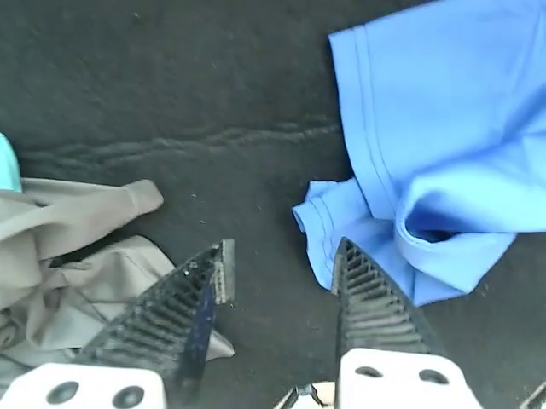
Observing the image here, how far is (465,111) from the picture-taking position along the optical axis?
8.14 inches

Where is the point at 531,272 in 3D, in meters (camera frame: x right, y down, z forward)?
(0.168, 0.046, 0.244)

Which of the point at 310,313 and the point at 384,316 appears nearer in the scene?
the point at 384,316

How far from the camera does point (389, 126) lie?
0.212 meters

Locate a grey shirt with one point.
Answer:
(69, 248)

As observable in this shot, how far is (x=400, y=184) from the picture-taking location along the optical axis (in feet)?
0.716

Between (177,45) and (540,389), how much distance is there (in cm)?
33.0

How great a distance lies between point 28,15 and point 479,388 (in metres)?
0.367

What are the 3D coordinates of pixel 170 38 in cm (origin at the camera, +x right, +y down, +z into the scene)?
(-5.0, -8.6, 20.8)

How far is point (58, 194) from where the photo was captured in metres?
0.234

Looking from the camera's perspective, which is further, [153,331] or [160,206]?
[160,206]

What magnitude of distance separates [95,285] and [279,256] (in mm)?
122

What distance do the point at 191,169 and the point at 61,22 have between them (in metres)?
0.104

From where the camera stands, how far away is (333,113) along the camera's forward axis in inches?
8.61

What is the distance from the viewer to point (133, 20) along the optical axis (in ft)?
0.673

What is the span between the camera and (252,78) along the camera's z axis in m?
0.214

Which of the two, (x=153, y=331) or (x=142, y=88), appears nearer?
(x=153, y=331)

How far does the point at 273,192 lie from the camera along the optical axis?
24.0cm
